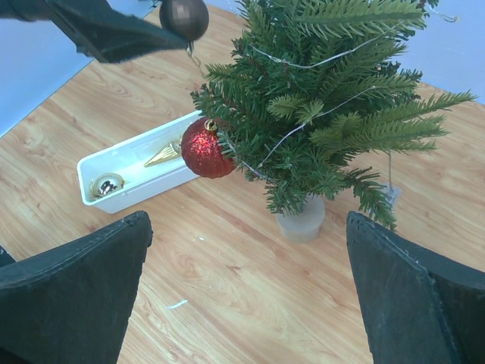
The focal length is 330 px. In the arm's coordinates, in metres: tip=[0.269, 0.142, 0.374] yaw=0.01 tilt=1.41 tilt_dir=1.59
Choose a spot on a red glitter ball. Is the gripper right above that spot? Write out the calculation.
Red glitter ball: pixel (202, 157)
Where the gripper would land: (280, 321)
Gap right in the picture ≈ -0.053 m
Gap up in the picture ≈ 0.103 m
Picture right, in the arm's axes = (cos(yaw), sin(yaw)) = (cos(0.01), sin(0.01)) = (1.000, 0.010)
Picture up, in the arm's axes = (-sin(yaw), cos(yaw)) = (-0.010, 1.000)
Move = gap right × picture right + gap up × picture up = -0.053 × (1.000, 0.010) + 0.103 × (-0.010, 1.000) = (-0.054, 0.102) m
Target = tip + move = (0.269, 0.142) + (-0.054, 0.102) = (0.215, 0.244) m
Distance to move = √((-0.054)² + 0.102²) = 0.115 m
Lined up (within 0.02 m)? 0.115 ≥ 0.02, so no
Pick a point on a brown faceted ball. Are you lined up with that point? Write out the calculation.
Brown faceted ball: pixel (183, 14)
Where the gripper would land: (280, 321)
Gap right in the picture ≈ -0.070 m
Gap up in the picture ≈ 0.228 m
Picture right, in the arm's axes = (cos(yaw), sin(yaw)) = (cos(0.01), sin(0.01)) = (1.000, 0.010)
Picture up, in the arm's axes = (-sin(yaw), cos(yaw)) = (-0.010, 1.000)
Move = gap right × picture right + gap up × picture up = -0.070 × (1.000, 0.010) + 0.228 × (-0.010, 1.000) = (-0.072, 0.227) m
Target = tip + move = (0.269, 0.142) + (-0.072, 0.227) = (0.197, 0.369) m
Distance to move = √((-0.072)² + 0.227²) = 0.238 m
Lined up (within 0.02 m)? 0.238 ≥ 0.02, so no
